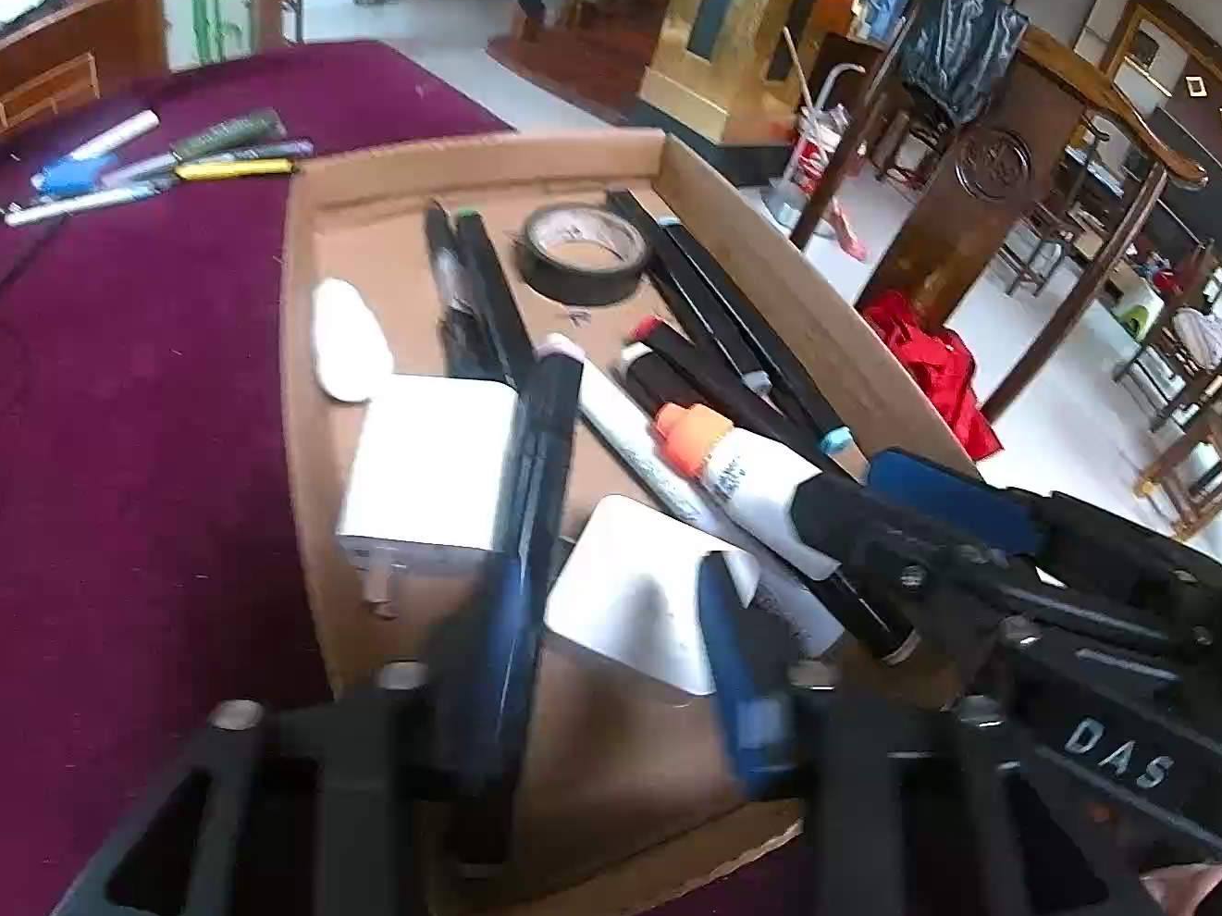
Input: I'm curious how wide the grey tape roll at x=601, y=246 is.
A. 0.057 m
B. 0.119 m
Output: A
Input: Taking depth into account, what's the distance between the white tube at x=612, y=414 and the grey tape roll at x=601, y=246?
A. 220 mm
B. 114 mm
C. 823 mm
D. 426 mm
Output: B
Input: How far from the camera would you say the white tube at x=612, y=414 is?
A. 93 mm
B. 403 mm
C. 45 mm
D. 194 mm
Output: D
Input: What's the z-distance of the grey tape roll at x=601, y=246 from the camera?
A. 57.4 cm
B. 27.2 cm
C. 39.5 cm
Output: B
